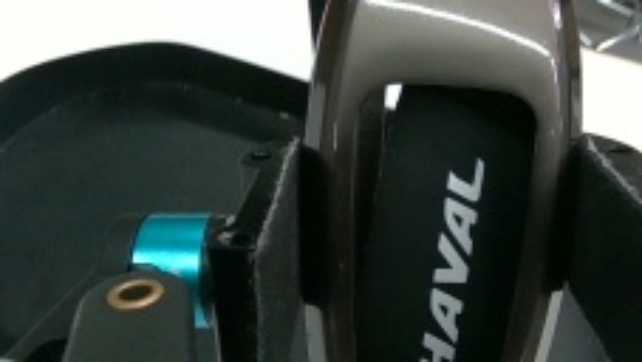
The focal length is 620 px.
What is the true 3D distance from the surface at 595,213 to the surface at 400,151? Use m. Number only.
0.029
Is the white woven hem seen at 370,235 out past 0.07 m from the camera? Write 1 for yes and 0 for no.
Can't see any white woven hem.
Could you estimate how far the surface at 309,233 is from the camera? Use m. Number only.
0.095
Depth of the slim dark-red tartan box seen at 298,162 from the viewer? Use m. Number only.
Not in frame.
